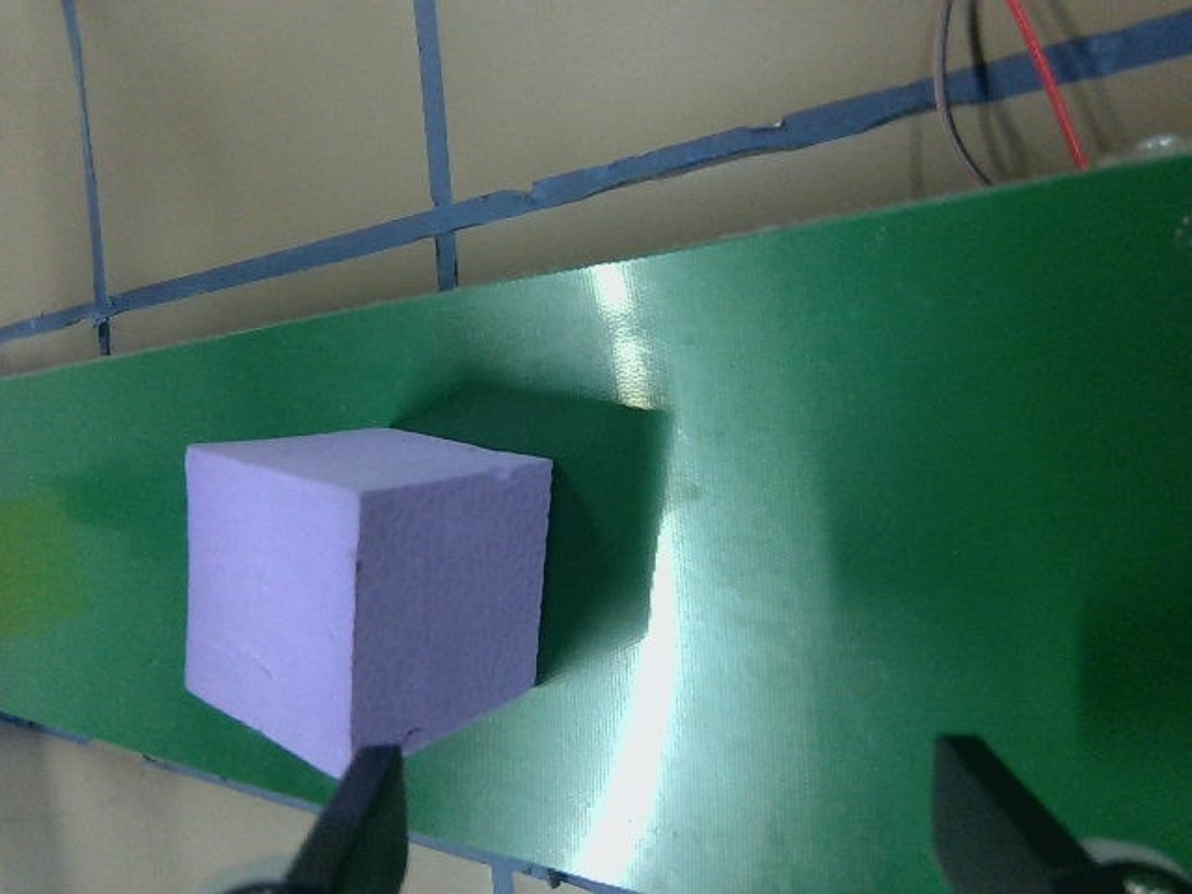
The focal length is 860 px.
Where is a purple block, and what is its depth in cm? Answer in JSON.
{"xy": [365, 563], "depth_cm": 16.7}
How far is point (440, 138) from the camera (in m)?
0.310
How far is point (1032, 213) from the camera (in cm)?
15.0
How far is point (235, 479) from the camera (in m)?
0.186
